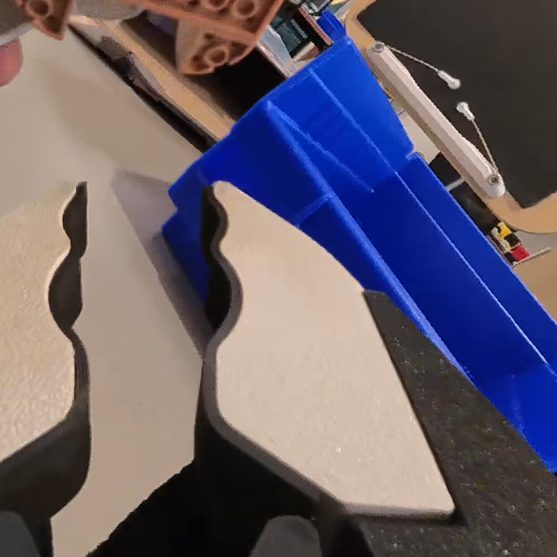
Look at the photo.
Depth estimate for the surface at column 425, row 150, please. approximately 364.4 centimeters
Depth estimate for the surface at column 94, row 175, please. approximately 31.8 centimeters
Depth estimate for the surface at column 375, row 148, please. approximately 46.2 centimeters
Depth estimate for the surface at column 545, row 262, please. approximately 187.0 centimeters
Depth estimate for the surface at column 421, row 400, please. approximately 8.4 centimeters
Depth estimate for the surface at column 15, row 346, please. approximately 7.7 centimeters
